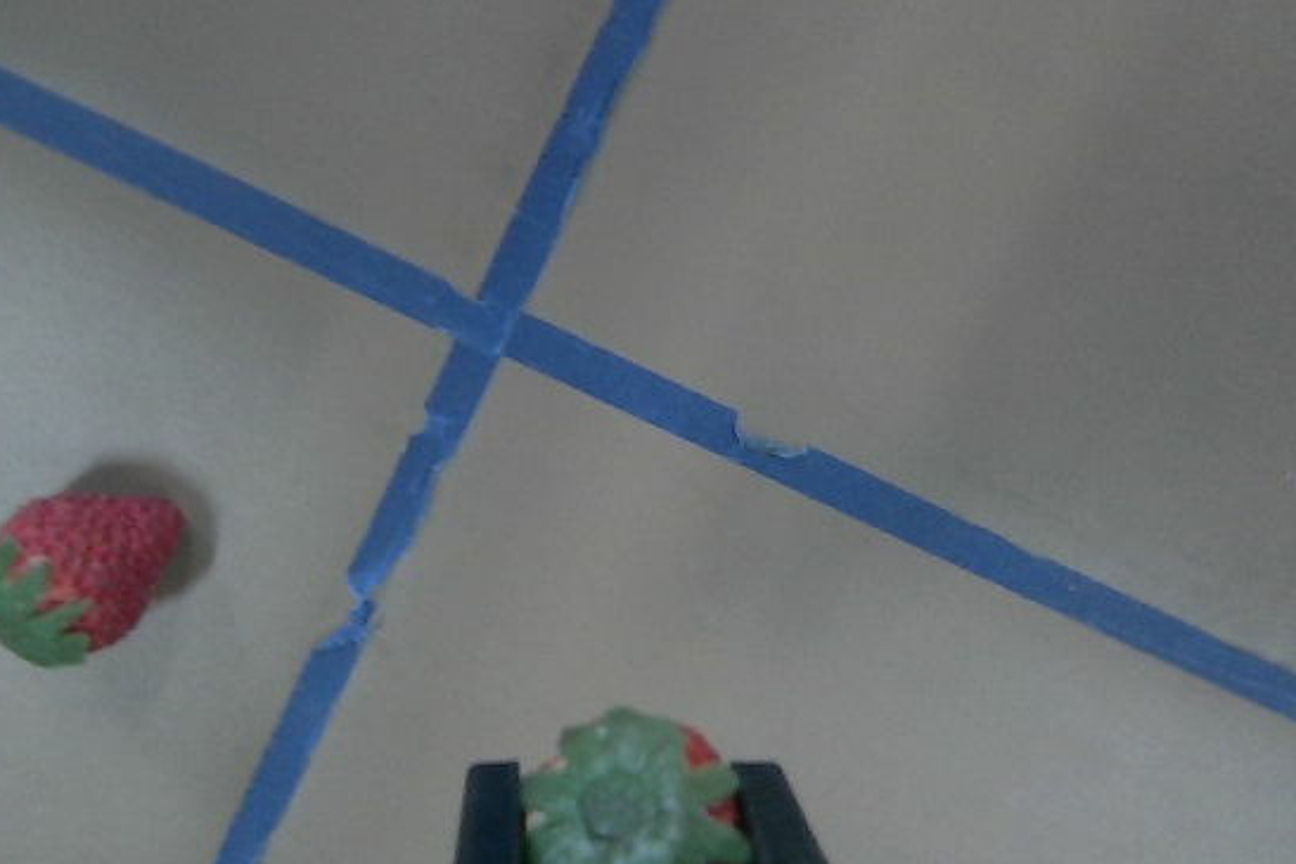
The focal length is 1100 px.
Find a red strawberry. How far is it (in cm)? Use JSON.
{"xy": [67, 576], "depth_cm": 19.8}
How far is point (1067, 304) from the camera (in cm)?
22.2
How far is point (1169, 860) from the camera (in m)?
0.26
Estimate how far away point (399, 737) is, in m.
0.24
